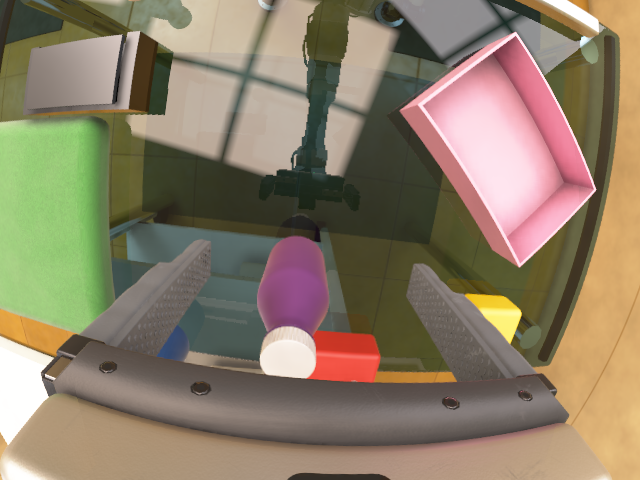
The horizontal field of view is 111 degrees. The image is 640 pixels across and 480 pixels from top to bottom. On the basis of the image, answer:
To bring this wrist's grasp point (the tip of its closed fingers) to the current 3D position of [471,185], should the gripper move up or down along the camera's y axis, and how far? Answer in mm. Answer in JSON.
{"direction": "up", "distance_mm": 70}

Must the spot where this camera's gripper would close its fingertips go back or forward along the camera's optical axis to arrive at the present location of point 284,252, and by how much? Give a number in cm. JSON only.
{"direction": "forward", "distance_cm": 9.3}

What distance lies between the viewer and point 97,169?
0.947 feet

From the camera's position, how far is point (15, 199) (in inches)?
10.87

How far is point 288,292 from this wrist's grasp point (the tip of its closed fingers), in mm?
38

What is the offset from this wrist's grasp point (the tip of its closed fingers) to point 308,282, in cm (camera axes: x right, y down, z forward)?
(-0.4, 1.3, 4.3)

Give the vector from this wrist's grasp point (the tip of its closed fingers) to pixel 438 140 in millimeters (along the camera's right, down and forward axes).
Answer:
(114, -111, 76)

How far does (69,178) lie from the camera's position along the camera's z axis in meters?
0.275

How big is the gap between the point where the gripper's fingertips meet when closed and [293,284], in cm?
4.1

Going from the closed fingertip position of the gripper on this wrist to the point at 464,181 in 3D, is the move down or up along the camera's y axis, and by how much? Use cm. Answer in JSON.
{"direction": "up", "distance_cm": 7.6}

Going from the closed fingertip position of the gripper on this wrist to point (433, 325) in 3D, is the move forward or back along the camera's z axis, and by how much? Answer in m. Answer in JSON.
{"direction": "back", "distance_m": 0.043}

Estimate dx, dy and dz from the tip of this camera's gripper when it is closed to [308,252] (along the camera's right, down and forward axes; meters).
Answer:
(-0.005, -0.007, 0.099)

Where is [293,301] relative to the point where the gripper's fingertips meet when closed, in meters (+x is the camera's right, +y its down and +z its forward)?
(-0.013, 0.024, 0.021)

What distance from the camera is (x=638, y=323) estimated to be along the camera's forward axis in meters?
0.702

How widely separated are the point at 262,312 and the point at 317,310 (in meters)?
0.041

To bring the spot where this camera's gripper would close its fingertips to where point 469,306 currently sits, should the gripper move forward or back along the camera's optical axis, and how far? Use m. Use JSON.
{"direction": "back", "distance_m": 0.057}

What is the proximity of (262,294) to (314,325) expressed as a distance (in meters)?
0.050

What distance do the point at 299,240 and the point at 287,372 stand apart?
164mm

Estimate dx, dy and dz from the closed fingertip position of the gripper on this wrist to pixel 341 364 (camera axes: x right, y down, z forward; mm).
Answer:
(29, 117, 137)

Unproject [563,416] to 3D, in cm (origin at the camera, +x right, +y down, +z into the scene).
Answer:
(6.3, 4.6, 6.1)
